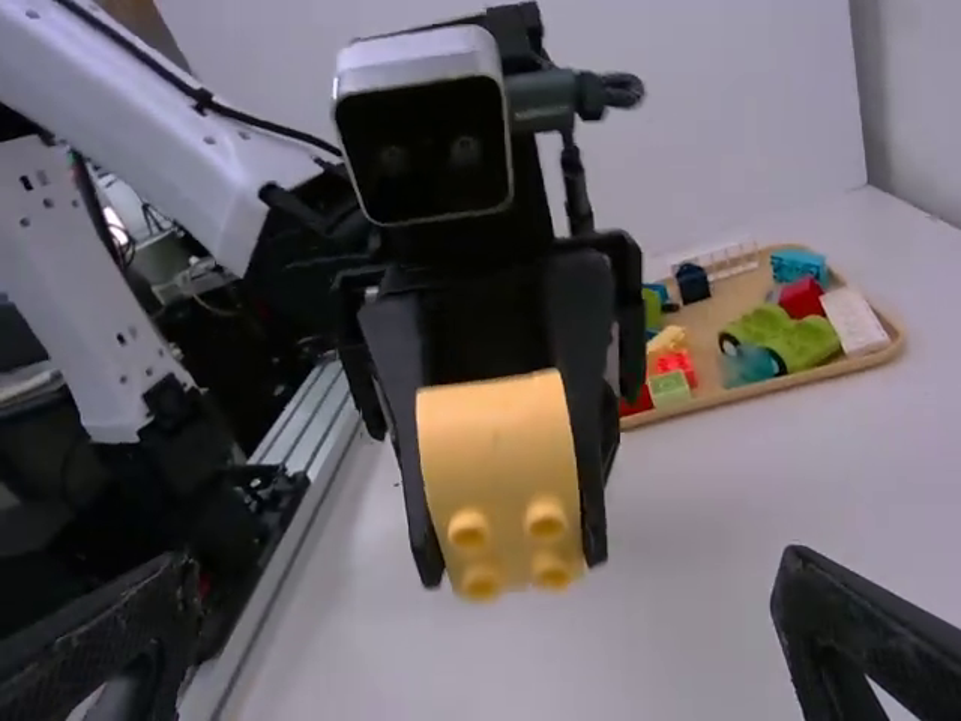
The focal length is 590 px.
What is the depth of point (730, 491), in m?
0.418
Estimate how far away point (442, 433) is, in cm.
12.2
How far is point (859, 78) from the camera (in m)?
0.721
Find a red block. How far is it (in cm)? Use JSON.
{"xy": [799, 299], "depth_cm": 55.0}
